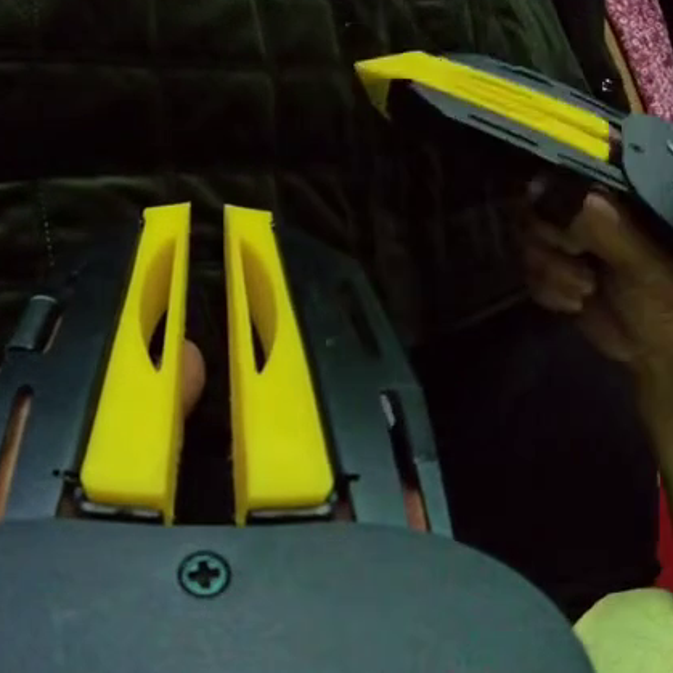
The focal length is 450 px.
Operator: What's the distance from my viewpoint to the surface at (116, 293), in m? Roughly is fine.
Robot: 0.09 meters
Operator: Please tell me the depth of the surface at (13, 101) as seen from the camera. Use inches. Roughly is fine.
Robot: 5 inches
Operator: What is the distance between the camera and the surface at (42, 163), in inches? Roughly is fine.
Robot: 5 inches
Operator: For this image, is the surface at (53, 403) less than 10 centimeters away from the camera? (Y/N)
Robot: Y
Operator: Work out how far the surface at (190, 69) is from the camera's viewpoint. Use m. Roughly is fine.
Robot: 0.16 meters
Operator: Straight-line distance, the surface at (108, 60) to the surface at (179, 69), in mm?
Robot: 30 millimeters
